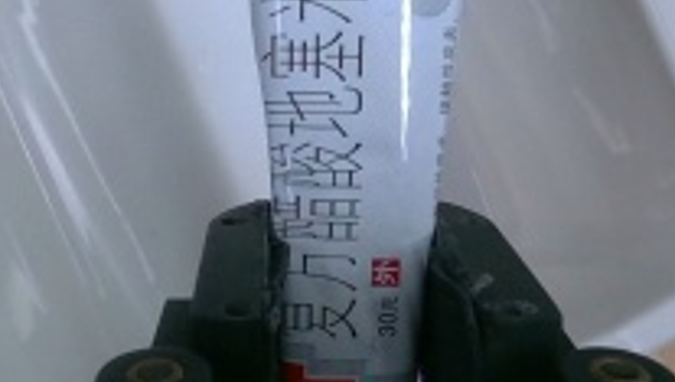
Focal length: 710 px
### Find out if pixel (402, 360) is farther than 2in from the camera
yes

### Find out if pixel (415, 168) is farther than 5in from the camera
no

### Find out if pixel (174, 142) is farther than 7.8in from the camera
yes

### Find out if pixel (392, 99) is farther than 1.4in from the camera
yes

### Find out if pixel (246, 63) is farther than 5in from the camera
yes

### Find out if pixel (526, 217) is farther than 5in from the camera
yes

